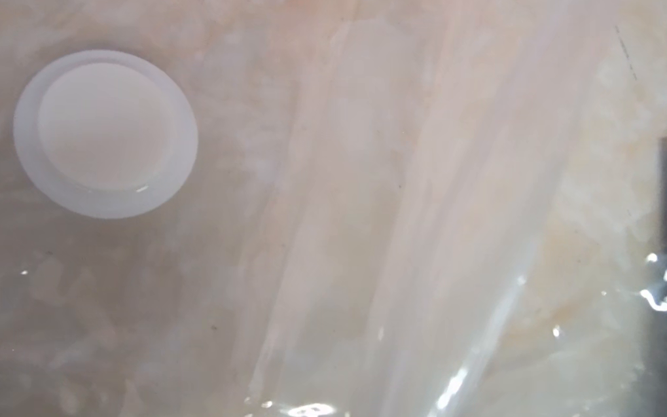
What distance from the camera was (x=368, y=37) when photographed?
0.20 metres

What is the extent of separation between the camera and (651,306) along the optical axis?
0.22 metres

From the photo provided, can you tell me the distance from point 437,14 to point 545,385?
0.549ft

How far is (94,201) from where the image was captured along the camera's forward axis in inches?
6.04

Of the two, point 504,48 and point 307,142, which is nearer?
point 307,142

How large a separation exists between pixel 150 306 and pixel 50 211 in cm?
4.5

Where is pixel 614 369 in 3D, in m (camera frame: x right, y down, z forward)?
(0.130, 0.070, 0.202)

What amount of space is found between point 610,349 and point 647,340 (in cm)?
2.4

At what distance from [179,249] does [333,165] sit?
6.8cm

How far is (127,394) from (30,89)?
105 mm

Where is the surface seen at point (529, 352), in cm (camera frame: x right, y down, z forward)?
(8.6, 5.9, 19.1)

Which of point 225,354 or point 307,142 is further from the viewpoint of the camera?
point 307,142

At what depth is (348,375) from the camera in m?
0.17

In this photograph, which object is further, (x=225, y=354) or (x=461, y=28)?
(x=461, y=28)

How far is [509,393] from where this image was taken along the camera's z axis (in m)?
0.18

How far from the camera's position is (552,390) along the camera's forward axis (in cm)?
19.1

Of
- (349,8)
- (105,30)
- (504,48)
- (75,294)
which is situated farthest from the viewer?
(504,48)

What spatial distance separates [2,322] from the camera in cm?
13.9

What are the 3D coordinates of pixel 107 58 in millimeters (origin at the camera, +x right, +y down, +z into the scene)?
(-85, -52, 165)

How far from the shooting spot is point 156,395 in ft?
0.48

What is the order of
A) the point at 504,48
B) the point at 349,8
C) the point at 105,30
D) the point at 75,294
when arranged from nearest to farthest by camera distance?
the point at 75,294 < the point at 105,30 < the point at 349,8 < the point at 504,48

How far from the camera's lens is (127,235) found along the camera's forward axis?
15.4 cm
